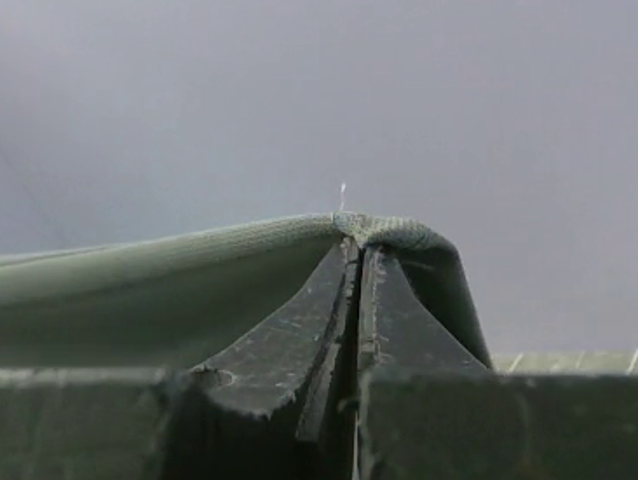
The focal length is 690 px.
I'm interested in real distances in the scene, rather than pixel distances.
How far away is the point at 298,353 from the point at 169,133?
2.779 ft

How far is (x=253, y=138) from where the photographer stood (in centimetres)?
85.3

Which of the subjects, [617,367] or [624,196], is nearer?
[624,196]

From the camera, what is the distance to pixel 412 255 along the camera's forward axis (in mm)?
136

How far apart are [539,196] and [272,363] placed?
0.718 m

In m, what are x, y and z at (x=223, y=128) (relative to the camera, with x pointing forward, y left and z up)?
(0.860, 0.117, 0.140)

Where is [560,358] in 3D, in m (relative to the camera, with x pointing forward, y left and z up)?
(0.871, -0.310, -0.152)

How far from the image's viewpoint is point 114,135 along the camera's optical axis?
94.0 centimetres

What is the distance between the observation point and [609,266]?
0.775 m

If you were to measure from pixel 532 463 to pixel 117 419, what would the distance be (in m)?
0.020

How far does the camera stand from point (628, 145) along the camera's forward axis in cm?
67.5

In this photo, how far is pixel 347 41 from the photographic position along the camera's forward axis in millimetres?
721

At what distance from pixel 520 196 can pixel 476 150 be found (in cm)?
7.5

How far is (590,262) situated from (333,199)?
0.319 meters

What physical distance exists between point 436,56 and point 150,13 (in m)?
0.341

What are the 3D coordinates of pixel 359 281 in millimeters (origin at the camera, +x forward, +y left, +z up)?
(117, -7, -7)

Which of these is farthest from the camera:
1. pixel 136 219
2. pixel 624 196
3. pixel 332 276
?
pixel 136 219

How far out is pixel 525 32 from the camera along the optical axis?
2.103 feet

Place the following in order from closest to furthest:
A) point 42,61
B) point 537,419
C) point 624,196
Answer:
1. point 537,419
2. point 624,196
3. point 42,61

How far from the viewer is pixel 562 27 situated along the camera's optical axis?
2.049ft

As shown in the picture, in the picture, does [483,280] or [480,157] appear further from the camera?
[483,280]

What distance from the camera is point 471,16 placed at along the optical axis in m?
0.652
